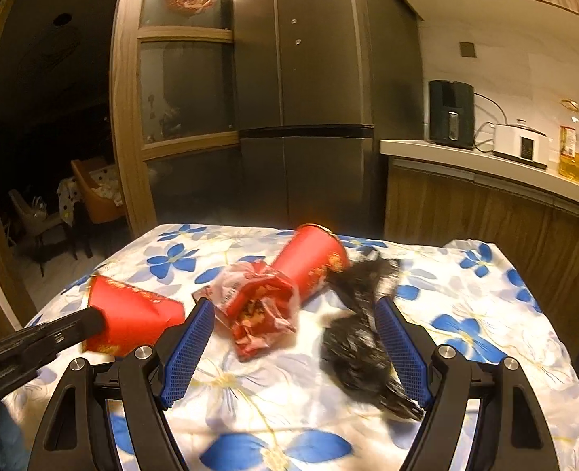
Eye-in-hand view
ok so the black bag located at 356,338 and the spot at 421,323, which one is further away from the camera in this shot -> The spot at 421,323
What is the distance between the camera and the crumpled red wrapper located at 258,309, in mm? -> 207 millimetres
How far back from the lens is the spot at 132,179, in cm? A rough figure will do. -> 90 centimetres
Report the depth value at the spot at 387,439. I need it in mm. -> 122 millimetres
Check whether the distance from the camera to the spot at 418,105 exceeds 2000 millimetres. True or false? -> False
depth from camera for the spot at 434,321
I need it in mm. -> 226 millimetres
